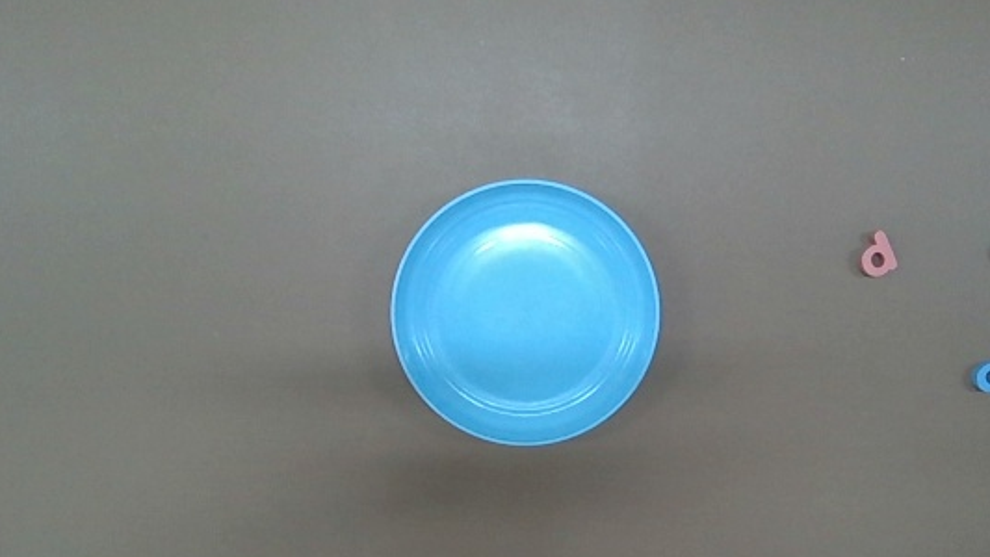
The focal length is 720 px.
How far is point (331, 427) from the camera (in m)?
0.570
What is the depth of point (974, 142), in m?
0.541
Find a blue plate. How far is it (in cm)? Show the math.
Pixel: (526, 316)
Edges: (390, 313), (660, 313)
Apparent size = 660 - 390 = 270 px
True size ≈ 19.9 cm
Depth = focal length · true size / apparent size = 720 · 19.9 / 270 = 53.1 cm
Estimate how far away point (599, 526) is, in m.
0.587
